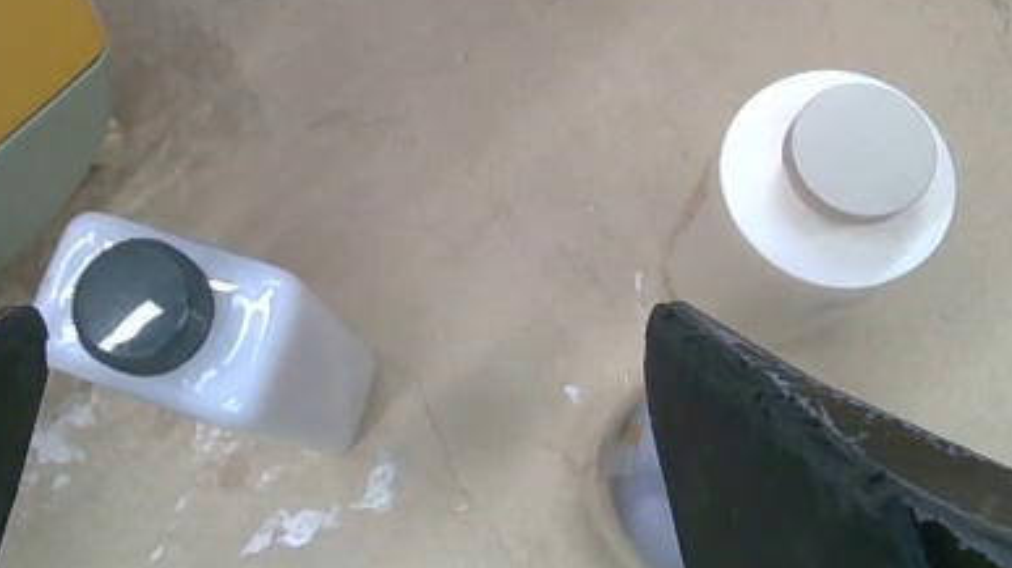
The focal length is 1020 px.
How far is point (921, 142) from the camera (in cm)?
28.0
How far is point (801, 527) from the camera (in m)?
0.09
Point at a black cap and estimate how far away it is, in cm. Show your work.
Pixel: (142, 310)
Opposite edges: (92, 357), (190, 259)
Apparent size = sqrt((190 - 92)^2 + (357 - 259)^2) = 139 px
True size ≈ 3.5 cm
Depth = focal length * true size / apparent size = 1020 * 3.5 / 139 = 25.7 cm
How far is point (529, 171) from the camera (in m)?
0.45
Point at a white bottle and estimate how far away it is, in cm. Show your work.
Pixel: (207, 333)
Opposite edges: (182, 412), (232, 254)
Apparent size = sqrt((232 - 182)^2 + (412 - 254)^2) = 166 px
True size ≈ 4.4 cm
Depth = focal length * true size / apparent size = 1020 * 4.4 / 166 = 27.0 cm
